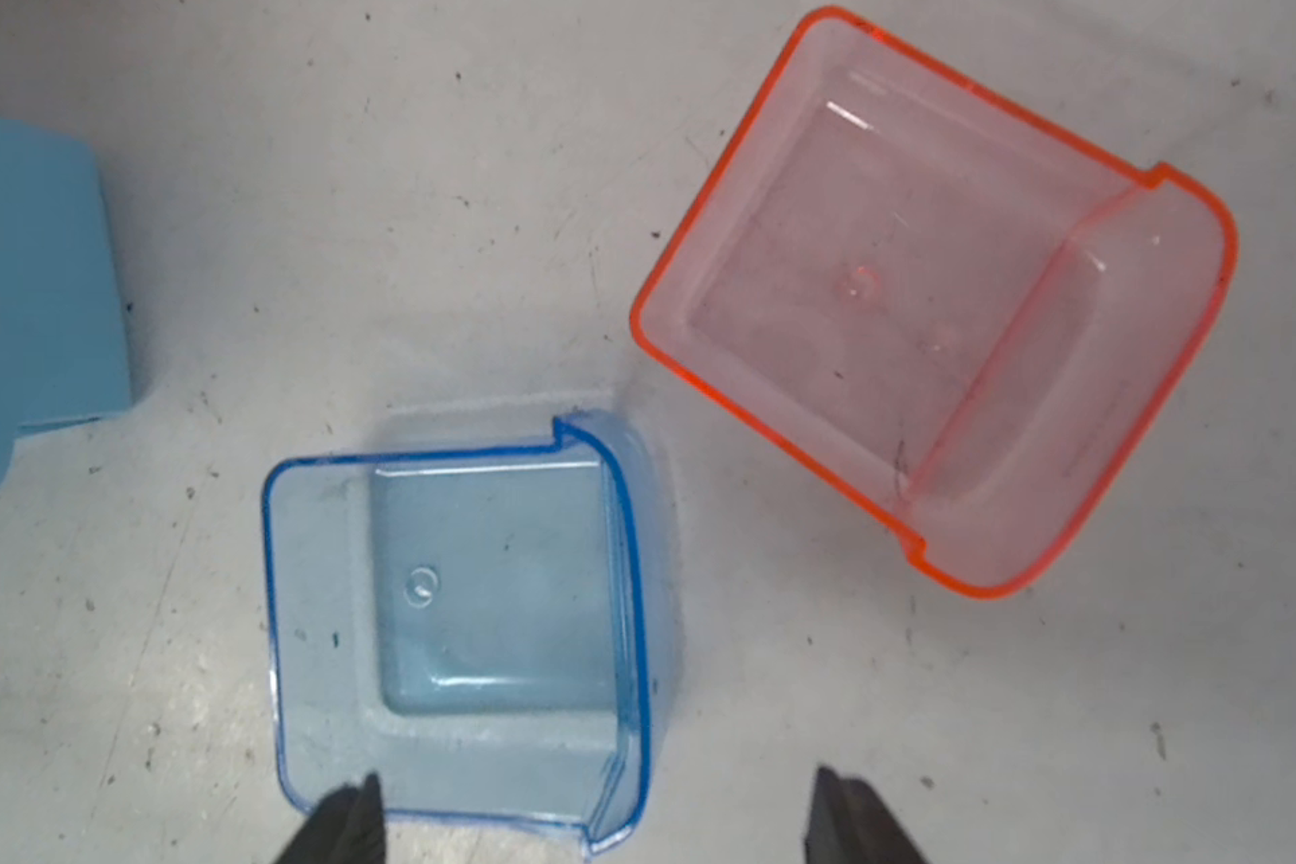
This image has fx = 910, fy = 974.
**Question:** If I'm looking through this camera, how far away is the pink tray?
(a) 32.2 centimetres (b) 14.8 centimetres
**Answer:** b

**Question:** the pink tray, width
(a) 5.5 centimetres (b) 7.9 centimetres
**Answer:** b

